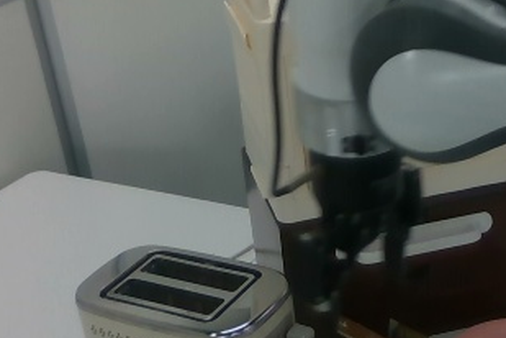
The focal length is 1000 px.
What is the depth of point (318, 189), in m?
0.776
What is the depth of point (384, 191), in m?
0.765
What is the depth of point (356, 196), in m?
0.761
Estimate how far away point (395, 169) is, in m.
0.764
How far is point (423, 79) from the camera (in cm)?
57.0
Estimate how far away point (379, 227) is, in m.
0.829
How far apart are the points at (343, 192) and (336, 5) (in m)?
0.154
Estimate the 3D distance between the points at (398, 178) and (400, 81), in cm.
20.1
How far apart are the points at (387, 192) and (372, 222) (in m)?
0.053
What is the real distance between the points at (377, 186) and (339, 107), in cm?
7.9
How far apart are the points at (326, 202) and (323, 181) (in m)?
0.018
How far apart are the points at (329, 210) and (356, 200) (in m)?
0.026
